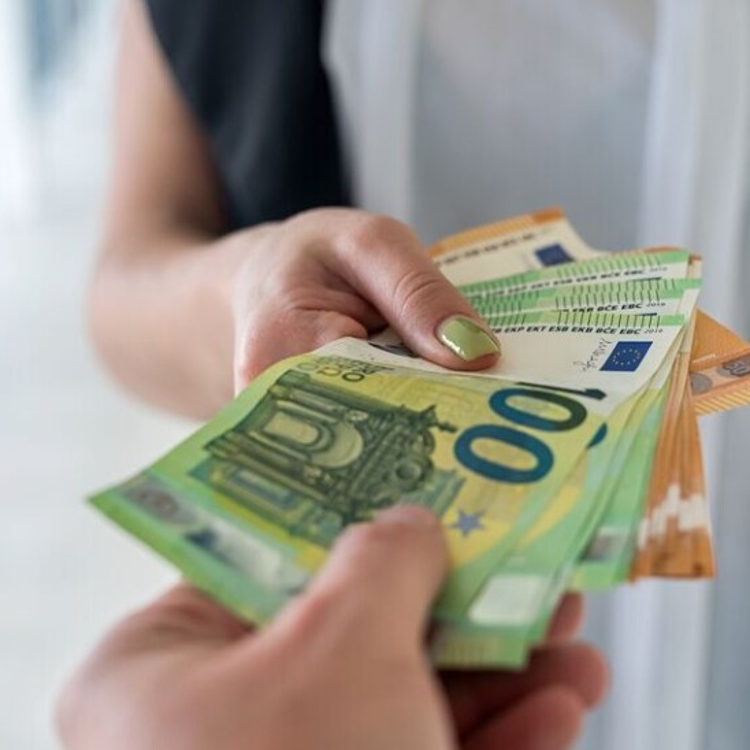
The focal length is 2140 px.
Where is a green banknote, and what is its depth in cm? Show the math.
Pixel: (351, 472)
Edge pixels: (96, 505), (601, 423)
Span in pixels = √((601 − 96)² + (505 − 423)²) = 512 px
Actual span ≈ 11.5 cm
Depth = focal length × actual span / span in pixels = 2140 × 11.5 / 512 = 48.1 cm
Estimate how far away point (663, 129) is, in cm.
64.2
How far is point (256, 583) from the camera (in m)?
0.443
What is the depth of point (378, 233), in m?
0.530
